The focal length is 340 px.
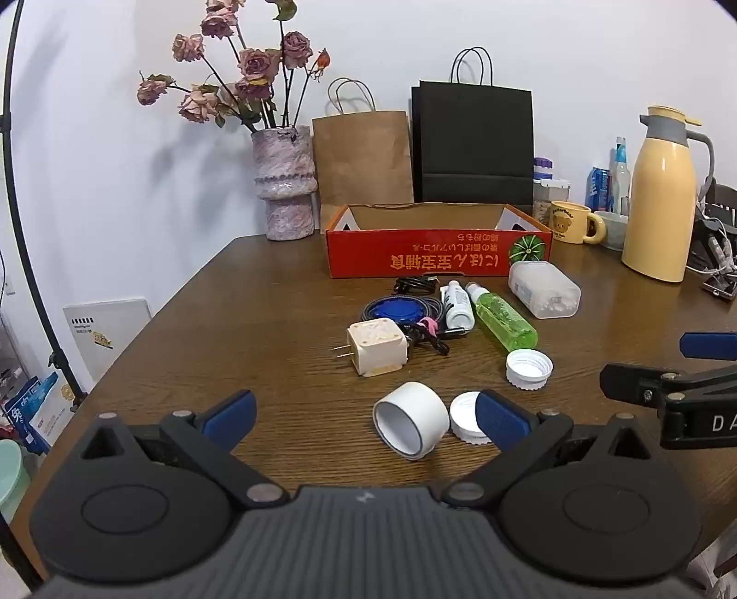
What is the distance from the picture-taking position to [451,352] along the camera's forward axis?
1.029 feet

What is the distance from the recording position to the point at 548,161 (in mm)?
647

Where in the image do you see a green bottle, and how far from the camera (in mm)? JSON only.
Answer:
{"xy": [504, 317], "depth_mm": 312}

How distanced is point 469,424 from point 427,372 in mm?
82

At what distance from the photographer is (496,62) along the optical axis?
63.0 centimetres

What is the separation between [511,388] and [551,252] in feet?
1.399

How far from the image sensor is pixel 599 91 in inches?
25.16

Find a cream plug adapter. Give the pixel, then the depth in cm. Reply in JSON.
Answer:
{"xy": [376, 352], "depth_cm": 28.0}

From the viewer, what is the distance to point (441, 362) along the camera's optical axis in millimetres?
301

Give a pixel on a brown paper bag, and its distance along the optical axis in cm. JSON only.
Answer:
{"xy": [362, 156], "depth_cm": 68.0}

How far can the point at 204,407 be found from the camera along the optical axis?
0.842 ft

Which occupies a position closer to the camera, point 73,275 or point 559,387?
point 559,387

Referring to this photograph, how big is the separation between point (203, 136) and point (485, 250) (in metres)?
0.699

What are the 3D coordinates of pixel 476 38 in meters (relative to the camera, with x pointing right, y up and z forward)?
(0.263, 0.640, 0.601)

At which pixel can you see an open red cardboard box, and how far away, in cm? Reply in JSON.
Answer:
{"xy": [438, 257], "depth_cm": 46.8}

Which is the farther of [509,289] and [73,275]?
[73,275]

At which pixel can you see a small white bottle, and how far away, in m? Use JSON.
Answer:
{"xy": [458, 303], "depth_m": 0.341}

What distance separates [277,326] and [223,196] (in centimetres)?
54.9

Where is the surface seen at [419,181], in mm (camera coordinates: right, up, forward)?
(110, 262, 678)

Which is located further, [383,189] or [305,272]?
[383,189]

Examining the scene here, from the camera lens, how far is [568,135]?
706 mm

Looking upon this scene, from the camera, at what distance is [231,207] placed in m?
0.779

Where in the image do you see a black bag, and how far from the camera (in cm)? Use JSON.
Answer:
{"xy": [474, 147], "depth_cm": 63.0}
